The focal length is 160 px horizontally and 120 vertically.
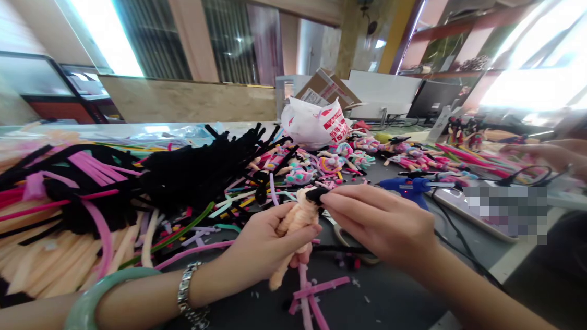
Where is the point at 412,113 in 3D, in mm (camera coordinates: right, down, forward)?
(896, -509, 1168)

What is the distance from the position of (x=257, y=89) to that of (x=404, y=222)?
2.599 meters

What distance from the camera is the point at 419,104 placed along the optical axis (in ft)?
3.689

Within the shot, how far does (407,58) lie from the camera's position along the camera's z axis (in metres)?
1.619

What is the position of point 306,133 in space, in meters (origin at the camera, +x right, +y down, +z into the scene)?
(0.041, -0.122, 0.477)

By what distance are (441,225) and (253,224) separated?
332 millimetres

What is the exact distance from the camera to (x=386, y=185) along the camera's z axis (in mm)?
332

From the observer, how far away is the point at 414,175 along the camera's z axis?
40.8 centimetres

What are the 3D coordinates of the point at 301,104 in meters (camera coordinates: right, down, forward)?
(0.025, -0.223, 0.467)

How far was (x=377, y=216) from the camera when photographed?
11.0cm

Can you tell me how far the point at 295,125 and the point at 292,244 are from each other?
395 millimetres

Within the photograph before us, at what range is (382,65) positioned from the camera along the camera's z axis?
5.988ft

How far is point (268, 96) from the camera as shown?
7.712 feet

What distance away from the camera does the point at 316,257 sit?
21.0 cm

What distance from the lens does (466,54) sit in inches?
46.85
